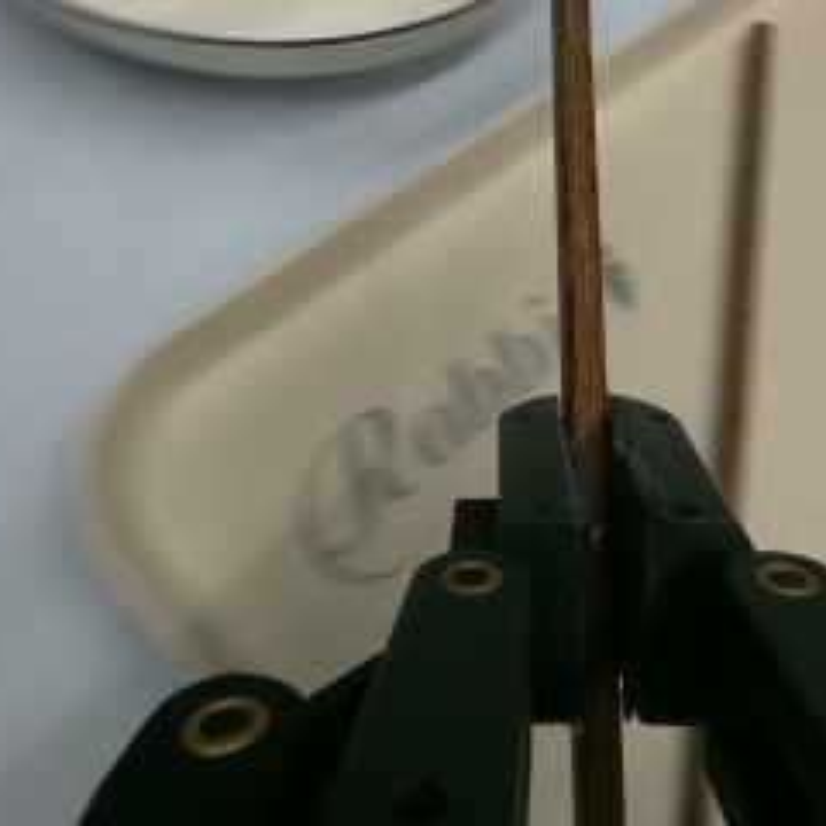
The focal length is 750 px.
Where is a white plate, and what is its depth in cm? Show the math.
Location: (246, 46)
Opposite edges: (77, 37), (469, 37)
Apparent size = 469 - 77 = 392 px
Real size ≈ 9.5 cm
Depth = focal length * real size / apparent size = 750 * 9.5 / 392 = 18.2 cm
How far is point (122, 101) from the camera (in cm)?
19.6
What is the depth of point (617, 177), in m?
0.20
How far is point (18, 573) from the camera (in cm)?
14.2
